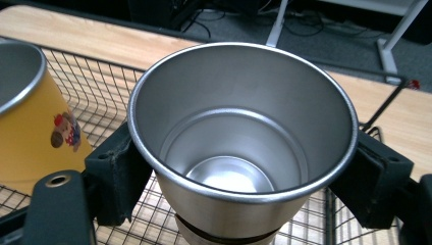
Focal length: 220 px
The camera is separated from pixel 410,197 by 6.4 centimetres.
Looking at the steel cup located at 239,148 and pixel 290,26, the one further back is pixel 290,26.
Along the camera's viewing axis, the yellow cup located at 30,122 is 13.2 centimetres out.
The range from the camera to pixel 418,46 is 156.7 centimetres.
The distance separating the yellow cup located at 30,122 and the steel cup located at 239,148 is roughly 12.6 centimetres.
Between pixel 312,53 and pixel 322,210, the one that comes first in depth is pixel 322,210.
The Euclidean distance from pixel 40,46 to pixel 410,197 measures 28.9 centimetres.
